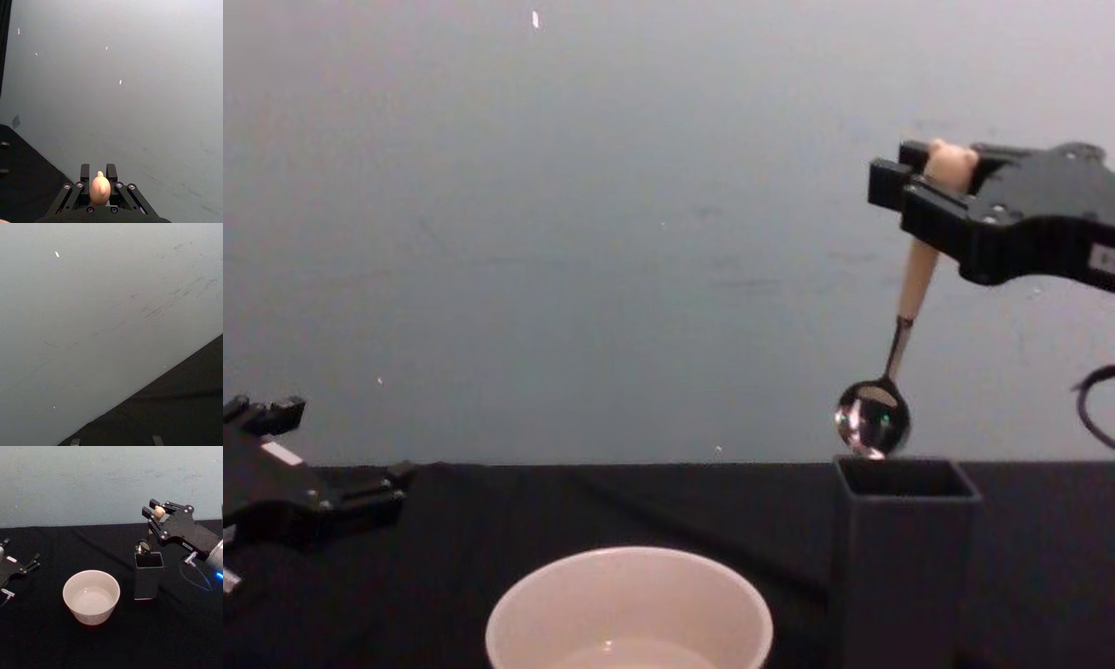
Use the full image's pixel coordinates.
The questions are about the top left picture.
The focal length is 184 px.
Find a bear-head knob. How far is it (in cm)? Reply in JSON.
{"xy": [100, 188], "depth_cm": 12.8}
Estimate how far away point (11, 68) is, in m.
0.90
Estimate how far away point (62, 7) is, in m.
0.67
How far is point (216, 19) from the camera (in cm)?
36.7
